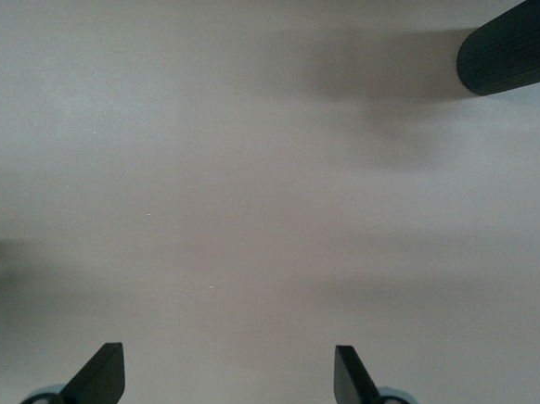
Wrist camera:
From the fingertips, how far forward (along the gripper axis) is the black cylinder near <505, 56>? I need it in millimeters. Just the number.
259
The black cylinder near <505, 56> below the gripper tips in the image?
No.
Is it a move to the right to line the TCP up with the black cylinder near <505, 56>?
Yes.
